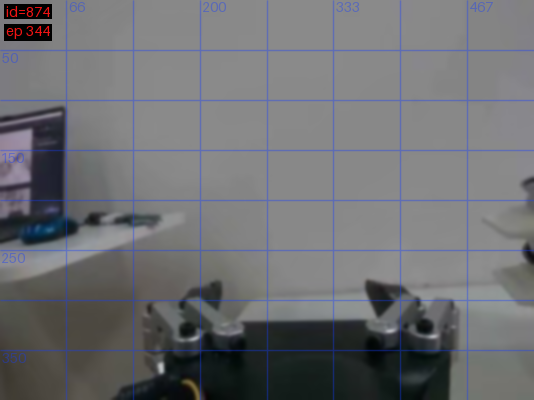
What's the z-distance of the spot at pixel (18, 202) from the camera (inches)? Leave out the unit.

29.8

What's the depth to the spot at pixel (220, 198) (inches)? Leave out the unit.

31.0

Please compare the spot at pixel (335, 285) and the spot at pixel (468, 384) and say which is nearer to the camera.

spot at pixel (468, 384)

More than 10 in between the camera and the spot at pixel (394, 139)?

yes

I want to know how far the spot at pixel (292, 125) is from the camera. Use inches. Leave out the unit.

28.8

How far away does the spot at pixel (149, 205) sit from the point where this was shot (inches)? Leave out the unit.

32.8

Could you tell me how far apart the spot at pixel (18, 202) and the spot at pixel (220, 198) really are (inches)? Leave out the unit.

16.7

